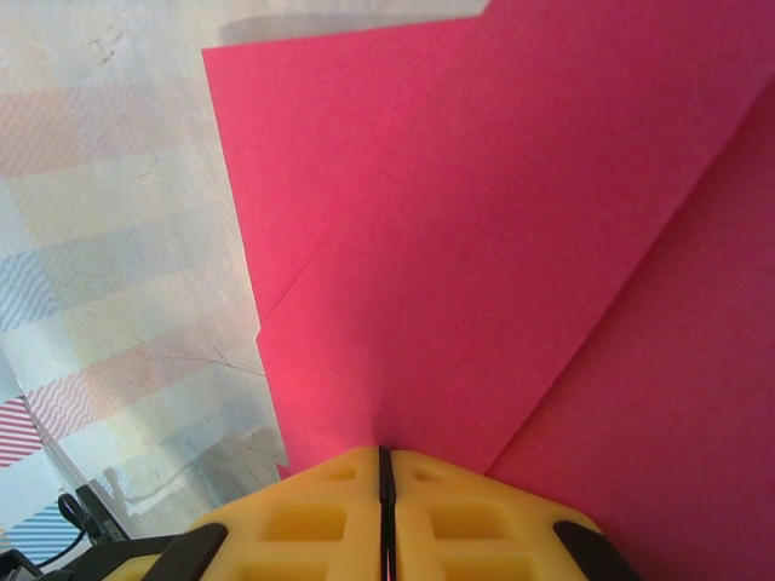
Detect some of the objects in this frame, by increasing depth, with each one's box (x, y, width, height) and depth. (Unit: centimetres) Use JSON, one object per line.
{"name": "red paper sheet", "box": [489, 84, 286, 497], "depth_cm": 5.4}
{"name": "red paper sheet", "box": [259, 0, 516, 472], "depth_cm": 5.9}
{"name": "red paper sheet", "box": [203, 19, 273, 304], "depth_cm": 7.4}

